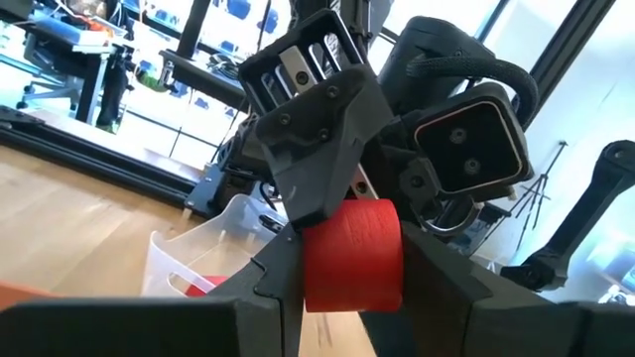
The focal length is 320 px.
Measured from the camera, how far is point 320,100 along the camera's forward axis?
126 millimetres

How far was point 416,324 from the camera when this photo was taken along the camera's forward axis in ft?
0.28

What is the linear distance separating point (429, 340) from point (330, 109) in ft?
0.28

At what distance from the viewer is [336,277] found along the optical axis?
91 millimetres

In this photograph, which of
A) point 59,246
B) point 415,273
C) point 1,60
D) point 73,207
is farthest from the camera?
point 1,60

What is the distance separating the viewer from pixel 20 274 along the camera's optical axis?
302 millimetres

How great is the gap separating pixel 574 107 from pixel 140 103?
395.3 cm

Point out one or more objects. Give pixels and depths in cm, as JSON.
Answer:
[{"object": "red block", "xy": [354, 252], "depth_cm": 9.2}]

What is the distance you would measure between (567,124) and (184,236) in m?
3.54

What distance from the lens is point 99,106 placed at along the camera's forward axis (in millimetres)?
2064

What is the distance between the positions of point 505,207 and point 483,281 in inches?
138.92

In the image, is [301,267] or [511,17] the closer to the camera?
[301,267]

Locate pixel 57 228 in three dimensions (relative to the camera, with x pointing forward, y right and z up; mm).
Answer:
(369, -306, -55)

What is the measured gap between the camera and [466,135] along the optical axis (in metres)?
0.18

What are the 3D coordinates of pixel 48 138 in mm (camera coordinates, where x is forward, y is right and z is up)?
(499, -429, 68)

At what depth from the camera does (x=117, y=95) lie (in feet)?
6.83

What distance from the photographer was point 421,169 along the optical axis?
0.18 m

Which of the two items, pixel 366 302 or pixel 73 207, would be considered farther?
pixel 73 207
